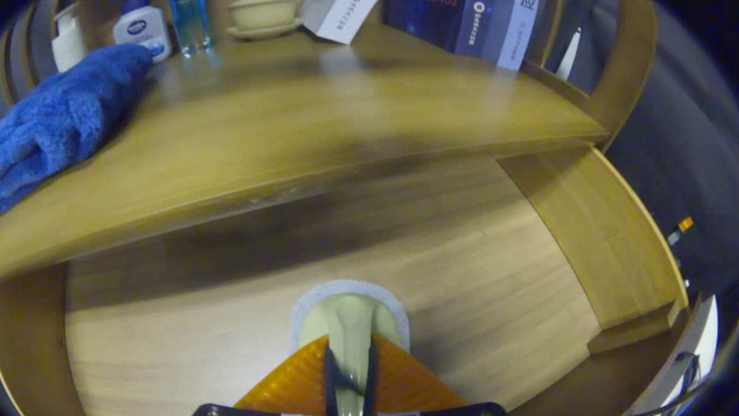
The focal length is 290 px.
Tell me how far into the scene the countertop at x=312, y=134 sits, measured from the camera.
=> 12.6 cm or so.
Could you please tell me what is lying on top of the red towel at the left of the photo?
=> The towel at the left is blue, not red, and nothing appears to be lying on top of it.
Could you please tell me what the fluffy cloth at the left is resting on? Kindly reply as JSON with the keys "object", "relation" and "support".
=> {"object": "fluffy cloth", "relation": "on", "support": "wooden tabletop"}
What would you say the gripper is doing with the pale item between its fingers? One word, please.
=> Holding
